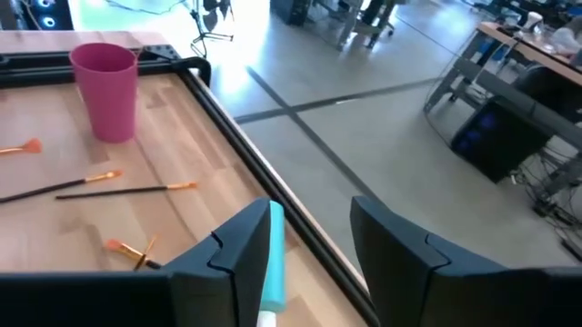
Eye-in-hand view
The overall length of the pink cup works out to 139 mm.
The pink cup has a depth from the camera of 417 mm.
